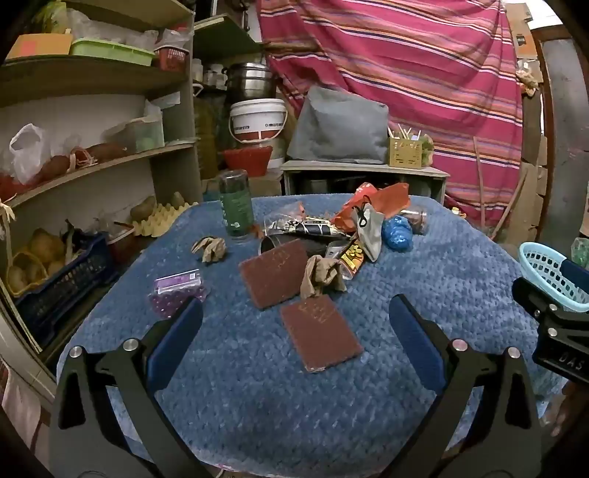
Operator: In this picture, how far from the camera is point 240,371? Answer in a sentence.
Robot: The distance between the camera and point 240,371 comes out to 178 mm.
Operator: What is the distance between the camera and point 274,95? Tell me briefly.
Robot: Point 274,95 lies at roughly 1095 mm from the camera.
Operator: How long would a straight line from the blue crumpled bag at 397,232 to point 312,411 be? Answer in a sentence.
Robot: The blue crumpled bag at 397,232 and point 312,411 sit about 301 mm from each other.
